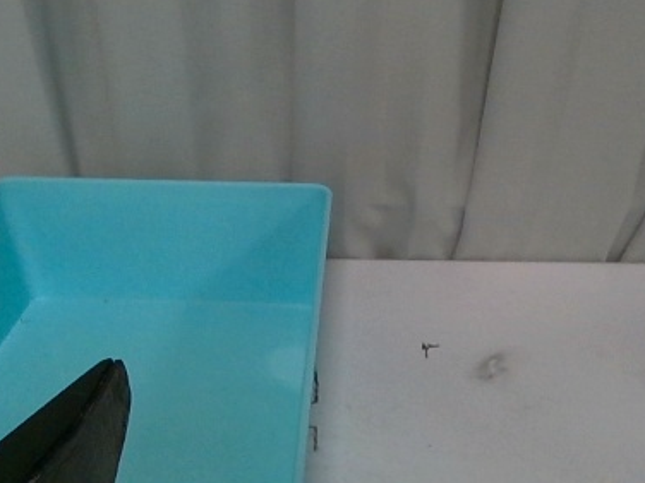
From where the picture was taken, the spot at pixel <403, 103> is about 47.9 cm away.
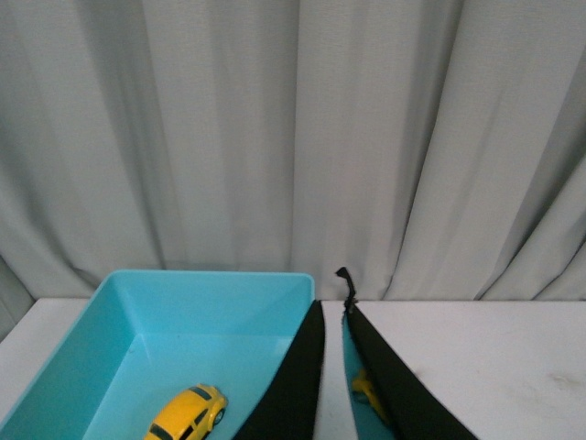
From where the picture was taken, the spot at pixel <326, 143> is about 35.8 cm away.
